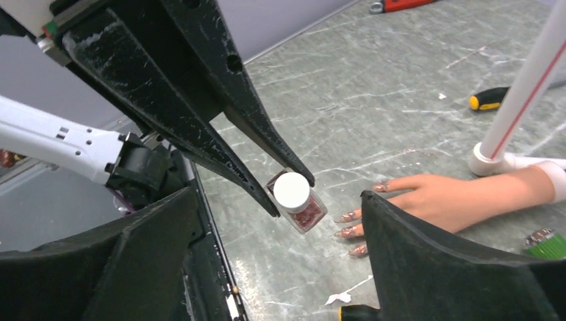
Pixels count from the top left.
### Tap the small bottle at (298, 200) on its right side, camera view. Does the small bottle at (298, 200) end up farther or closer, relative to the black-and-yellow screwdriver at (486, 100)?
Farther

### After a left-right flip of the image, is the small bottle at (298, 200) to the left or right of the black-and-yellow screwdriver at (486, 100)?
Right

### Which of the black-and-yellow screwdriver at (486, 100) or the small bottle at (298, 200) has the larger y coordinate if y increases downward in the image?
The small bottle

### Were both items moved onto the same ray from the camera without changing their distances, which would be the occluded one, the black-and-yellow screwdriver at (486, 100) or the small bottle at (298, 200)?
The black-and-yellow screwdriver

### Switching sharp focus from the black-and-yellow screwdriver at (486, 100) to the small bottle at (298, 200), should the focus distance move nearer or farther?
Nearer

